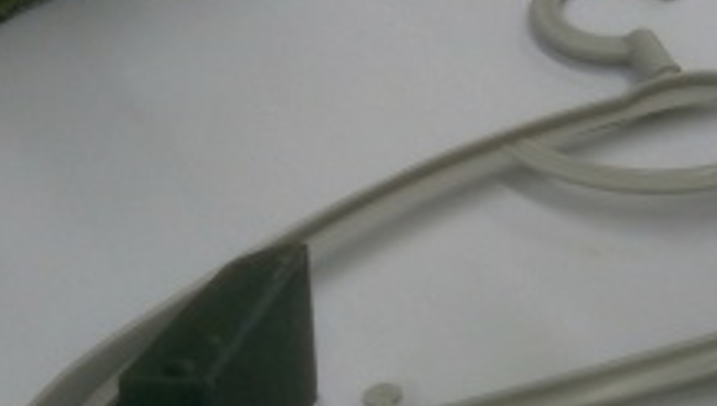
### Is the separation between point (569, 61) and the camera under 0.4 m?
Yes

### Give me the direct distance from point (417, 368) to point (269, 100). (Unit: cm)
Approximately 12.9 cm

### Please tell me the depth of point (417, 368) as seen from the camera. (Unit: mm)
Approximately 199 mm

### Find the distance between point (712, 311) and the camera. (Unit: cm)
Approximately 18.9 cm

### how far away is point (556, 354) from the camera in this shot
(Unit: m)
Approximately 0.191 m

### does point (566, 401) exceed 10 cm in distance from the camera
Yes

